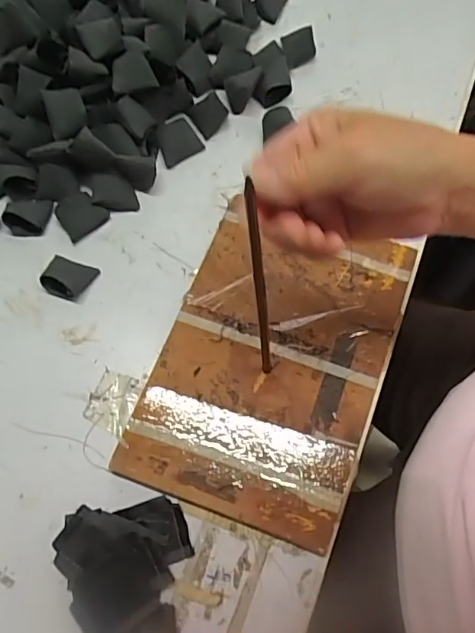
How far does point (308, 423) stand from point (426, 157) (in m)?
0.216

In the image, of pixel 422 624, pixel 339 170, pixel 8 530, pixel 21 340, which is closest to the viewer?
pixel 339 170

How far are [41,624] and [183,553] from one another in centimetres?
11.0

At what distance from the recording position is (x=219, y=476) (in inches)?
14.50

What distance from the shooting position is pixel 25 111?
19.45 inches

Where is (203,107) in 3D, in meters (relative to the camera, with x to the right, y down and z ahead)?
(-0.034, -0.210, 0.520)

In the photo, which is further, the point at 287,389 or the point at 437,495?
the point at 287,389

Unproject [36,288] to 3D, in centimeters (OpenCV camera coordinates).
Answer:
(-18.2, -2.4, 45.5)

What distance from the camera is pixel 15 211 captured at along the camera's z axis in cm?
46.6

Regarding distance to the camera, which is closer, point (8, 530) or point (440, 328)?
point (8, 530)

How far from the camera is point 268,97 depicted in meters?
0.514

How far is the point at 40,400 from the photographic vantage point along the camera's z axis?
0.413m

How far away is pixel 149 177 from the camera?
1.581 ft

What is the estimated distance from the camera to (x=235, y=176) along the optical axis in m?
0.493

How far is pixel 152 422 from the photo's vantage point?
0.387 meters

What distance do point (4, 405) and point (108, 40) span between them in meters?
0.357

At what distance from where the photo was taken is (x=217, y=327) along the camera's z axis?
41.9 centimetres

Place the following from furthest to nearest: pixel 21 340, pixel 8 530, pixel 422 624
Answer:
pixel 21 340, pixel 8 530, pixel 422 624

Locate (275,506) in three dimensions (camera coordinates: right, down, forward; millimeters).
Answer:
(29, 142, 356)

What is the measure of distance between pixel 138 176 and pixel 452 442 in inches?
14.23

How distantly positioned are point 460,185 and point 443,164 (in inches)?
0.54

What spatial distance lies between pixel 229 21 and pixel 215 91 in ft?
0.249
